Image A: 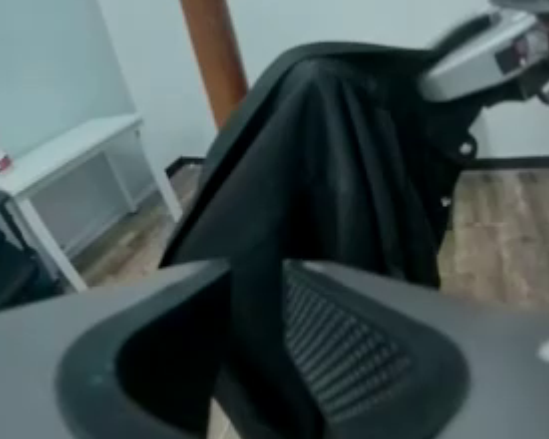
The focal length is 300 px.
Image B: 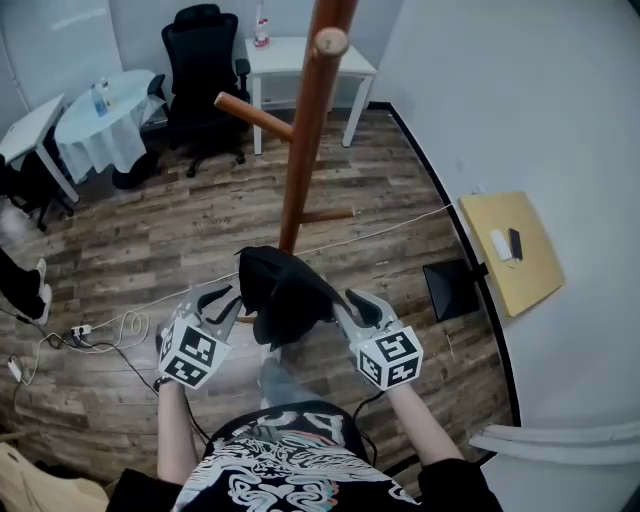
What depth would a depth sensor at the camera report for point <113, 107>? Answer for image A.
1.97 m
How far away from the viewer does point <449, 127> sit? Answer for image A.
0.22 m
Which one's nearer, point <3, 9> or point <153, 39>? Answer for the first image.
point <3, 9>
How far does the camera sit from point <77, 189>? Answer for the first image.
1.82 m
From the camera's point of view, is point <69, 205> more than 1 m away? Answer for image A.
yes
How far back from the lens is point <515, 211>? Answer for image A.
1.45 m
